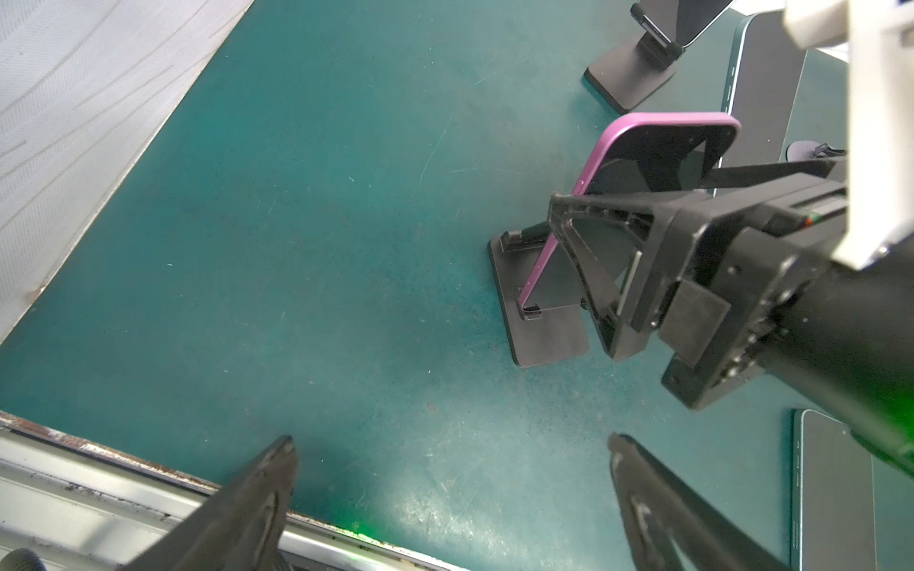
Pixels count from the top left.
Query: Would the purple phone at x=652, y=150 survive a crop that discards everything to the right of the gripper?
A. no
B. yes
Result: A.
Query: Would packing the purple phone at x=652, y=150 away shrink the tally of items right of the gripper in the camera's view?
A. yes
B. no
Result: A.
